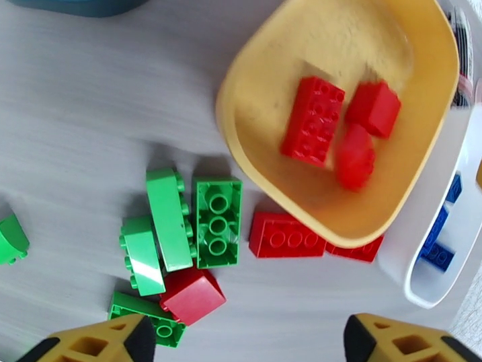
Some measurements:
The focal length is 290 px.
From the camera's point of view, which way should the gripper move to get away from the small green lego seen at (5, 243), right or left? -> Right
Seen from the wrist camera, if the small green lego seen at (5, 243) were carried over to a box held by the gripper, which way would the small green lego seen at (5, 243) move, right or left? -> Right
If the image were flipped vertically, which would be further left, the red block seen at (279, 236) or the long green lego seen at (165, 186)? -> The long green lego
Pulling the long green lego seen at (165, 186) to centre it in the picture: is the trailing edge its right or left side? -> Left
